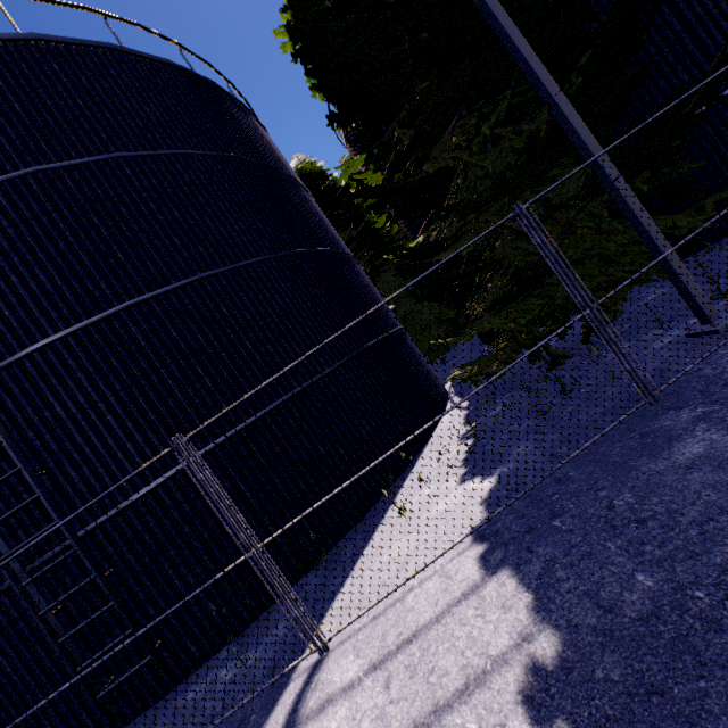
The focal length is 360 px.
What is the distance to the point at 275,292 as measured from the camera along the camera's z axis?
8.48 m

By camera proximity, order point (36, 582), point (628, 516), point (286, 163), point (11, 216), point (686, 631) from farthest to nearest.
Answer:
point (286, 163)
point (11, 216)
point (36, 582)
point (628, 516)
point (686, 631)

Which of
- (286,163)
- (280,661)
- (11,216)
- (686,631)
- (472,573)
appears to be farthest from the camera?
(286,163)

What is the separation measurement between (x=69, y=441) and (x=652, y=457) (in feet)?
27.5

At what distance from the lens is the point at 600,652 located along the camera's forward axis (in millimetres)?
2723

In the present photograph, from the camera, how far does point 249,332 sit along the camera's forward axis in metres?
7.73

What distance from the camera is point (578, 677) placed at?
2.68m

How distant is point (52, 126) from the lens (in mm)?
7262

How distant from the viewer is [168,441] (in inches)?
258

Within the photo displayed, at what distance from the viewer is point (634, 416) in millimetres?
4754

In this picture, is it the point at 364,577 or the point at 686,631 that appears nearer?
the point at 686,631

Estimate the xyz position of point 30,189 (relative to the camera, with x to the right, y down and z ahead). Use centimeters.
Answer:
(-622, -325, 678)

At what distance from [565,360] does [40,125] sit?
12054 millimetres

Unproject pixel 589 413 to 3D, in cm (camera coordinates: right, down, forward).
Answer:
(345, 76, 555)

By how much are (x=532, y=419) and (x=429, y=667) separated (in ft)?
14.7

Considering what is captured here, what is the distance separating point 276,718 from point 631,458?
481 centimetres

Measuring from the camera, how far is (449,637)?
354cm

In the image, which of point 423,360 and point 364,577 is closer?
point 364,577

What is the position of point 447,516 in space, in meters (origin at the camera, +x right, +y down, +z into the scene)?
(1.25, 2.28, 5.43)

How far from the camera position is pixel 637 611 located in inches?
110

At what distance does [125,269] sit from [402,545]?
7.08 m

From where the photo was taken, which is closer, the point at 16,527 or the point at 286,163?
the point at 16,527

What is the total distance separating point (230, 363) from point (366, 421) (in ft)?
10.8
